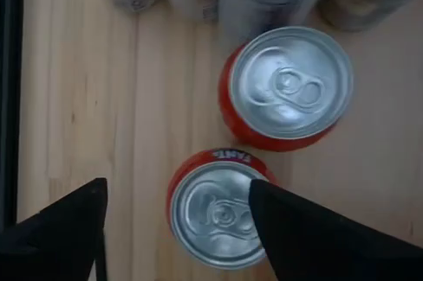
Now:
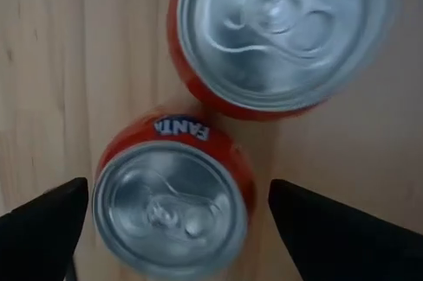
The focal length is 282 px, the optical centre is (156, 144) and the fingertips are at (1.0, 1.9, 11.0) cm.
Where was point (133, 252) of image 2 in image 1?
[196, 249]
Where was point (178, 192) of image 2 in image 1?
[231, 196]
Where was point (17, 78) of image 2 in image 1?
[77, 136]
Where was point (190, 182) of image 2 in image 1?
[240, 189]
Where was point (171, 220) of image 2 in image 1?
[228, 219]
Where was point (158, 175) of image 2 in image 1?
[218, 186]
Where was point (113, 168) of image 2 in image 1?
[187, 182]
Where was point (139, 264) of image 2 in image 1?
[201, 258]
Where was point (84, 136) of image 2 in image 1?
[129, 184]
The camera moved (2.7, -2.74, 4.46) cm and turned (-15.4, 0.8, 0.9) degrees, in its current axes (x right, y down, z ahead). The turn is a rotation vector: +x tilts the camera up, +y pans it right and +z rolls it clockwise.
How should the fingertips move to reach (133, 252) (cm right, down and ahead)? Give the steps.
Match in image 1: (196, 249)
Lens distortion: small
Corrected for the turn = (196, 249) rotated by (15.4, -0.8, -0.9) degrees = (191, 168)
Disparity in y = 168 - 252 = -84 px
Pixels from centre = 168 - 144 = 24 px
Depth = (focal length * move down - pixels from centre * move ahead) / disparity = (282 * (-2.74) - 24 * 4.46) / (-84) = (-772.68 - 107.04) / (-84) = -879.72 / (-84) = 10.5 cm
Right of the camera = (x - centre x) * depth / focal length = (133 - 156) * 10.5 / 282 = -0.9 cm
Down from the camera = (y - centre y) * depth / focal length = (252 - 144) * 10.5 / 282 = 4.0 cm
From the fingertips = (right, down, depth) - fingertips = (-0.9, 4.0, 10.5) - (1.0, 1.9, 11.0) = (-1.9, 2.1, -0.5) cm
Between the fingers? no
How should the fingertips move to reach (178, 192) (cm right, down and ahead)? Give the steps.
Match in image 1: (231, 196)
Lens distortion: small
Corrected for the turn = (231, 196) rotated by (15.4, -0.8, -0.9) degrees = (226, 118)
Disparity in y = 118 - 192 = -74 px
Pixels from centre = 118 - 144 = -26 px
Depth = (focal length * move down - pixels from centre * move ahead) / disparity = (282 * (-2.74) - (-26) * 4.46) / (-74) = (-772.68 - (-115.96)) / (-74) = -656.72 / (-74) = 8.9 cm
Right of the camera = (x - centre x) * depth / focal length = (178 - 156) * 8.9 / 282 = 0.7 cm
Down from the camera = (y - centre y) * depth / focal length = (192 - 144) * 8.9 / 282 = 1.5 cm
From the fingertips = (right, down, depth) - fingertips = (0.7, 1.5, 8.9) - (1.0, 1.9, 11.0) = (-0.3, -0.4, -2.1) cm
Between the fingers? maybe
